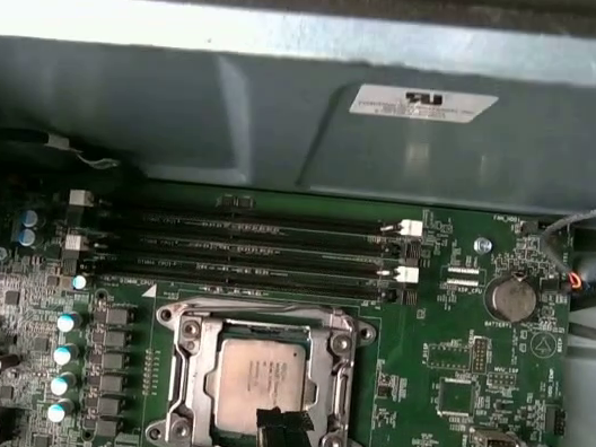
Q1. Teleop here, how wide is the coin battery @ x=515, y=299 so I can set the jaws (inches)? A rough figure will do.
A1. about 1 inch

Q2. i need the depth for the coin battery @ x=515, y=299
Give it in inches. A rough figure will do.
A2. about 8 inches

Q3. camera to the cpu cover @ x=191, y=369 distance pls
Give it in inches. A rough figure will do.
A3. about 8 inches

